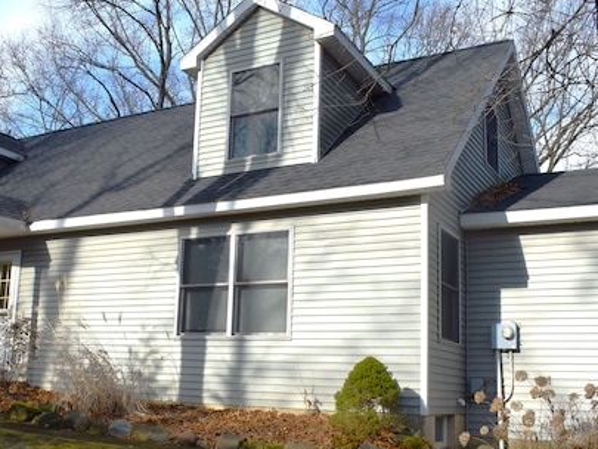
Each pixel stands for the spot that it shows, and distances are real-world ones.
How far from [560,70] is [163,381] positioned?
6.67m

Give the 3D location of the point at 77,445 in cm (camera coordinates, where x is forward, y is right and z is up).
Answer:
(706, -221, -221)

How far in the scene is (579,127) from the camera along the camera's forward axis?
2247cm

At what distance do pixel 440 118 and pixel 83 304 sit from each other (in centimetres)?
620

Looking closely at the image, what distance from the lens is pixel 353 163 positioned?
10.2m

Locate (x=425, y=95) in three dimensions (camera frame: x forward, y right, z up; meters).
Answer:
(11.90, 1.99, 2.04)

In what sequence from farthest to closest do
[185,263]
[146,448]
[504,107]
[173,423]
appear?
[504,107]
[185,263]
[173,423]
[146,448]

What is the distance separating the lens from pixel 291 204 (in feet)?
32.3

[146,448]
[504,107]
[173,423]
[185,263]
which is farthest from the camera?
[504,107]

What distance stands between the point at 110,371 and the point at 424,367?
4.22 m

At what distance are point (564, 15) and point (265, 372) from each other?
5550 millimetres

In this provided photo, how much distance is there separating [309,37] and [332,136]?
5.03ft

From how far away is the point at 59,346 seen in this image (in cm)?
1047

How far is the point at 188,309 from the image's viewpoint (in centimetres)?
1065

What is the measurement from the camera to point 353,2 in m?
20.0

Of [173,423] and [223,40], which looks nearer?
[173,423]

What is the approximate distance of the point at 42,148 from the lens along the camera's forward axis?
1682cm

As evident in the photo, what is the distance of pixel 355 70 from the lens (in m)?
11.9

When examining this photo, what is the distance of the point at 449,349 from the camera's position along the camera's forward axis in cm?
996

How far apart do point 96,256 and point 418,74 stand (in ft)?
20.6

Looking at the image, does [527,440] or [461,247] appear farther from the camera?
[461,247]

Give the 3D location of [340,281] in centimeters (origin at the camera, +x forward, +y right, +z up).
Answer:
(961, 53, -74)
